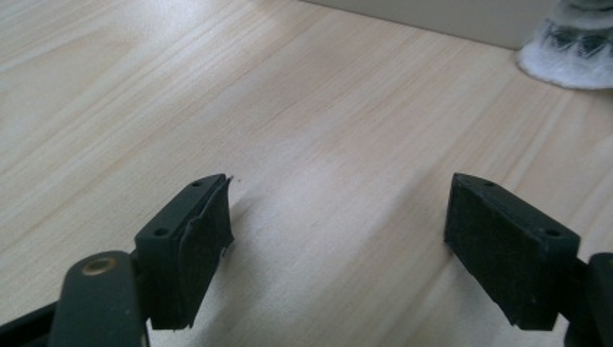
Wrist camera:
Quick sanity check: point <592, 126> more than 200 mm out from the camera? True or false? false
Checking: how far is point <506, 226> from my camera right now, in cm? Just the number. 6.9
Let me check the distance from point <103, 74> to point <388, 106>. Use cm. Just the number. 12.4
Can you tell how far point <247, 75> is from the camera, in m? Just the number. 0.136
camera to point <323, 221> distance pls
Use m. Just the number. 0.111
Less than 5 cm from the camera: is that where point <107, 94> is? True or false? false
